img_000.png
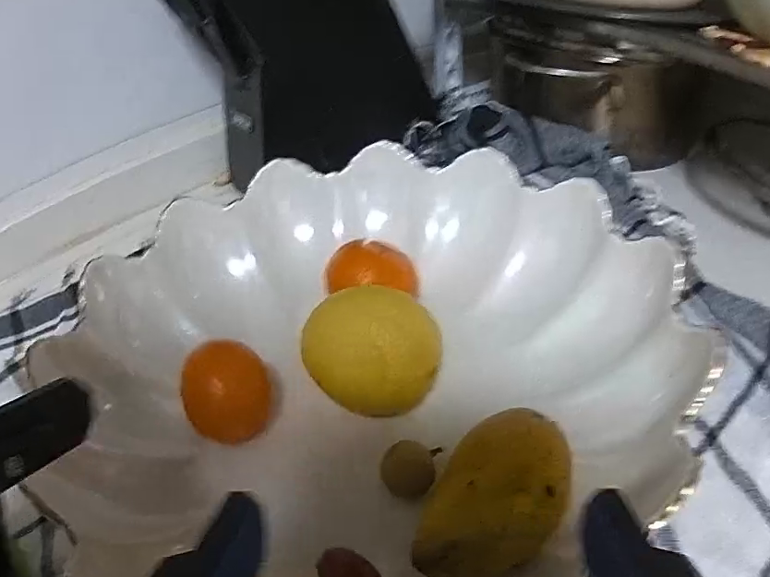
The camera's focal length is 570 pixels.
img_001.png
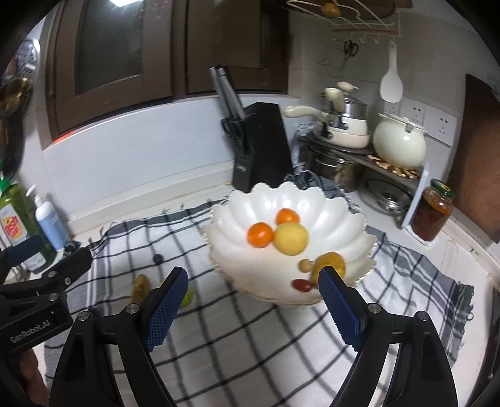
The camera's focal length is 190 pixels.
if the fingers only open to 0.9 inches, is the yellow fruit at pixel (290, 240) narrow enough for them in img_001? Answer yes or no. no
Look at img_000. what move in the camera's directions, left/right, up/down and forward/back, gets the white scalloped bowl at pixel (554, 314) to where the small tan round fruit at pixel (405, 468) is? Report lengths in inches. left by 2.9 inches, down by 2.5 inches, back by 2.5 inches
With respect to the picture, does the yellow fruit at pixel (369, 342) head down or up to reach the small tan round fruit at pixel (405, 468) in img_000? down
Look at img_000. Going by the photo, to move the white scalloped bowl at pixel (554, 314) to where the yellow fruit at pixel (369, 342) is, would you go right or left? left
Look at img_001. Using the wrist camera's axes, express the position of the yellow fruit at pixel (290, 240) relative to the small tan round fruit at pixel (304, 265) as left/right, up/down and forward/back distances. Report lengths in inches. left by 0.9 inches, up by 1.5 inches, forward by 0.4 inches
